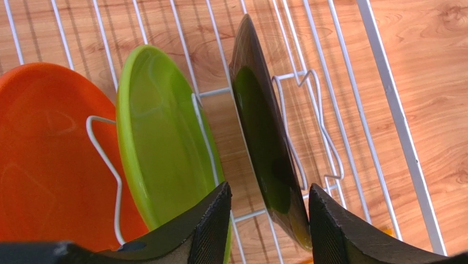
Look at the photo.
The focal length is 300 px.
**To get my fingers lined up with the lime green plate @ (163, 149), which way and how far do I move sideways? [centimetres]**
Left by 5.4 cm.

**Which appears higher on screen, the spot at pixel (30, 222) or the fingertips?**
The fingertips.

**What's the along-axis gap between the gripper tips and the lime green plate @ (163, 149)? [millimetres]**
16 mm.

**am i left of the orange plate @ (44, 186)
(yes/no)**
No.

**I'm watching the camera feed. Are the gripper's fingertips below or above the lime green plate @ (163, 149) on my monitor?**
Below.

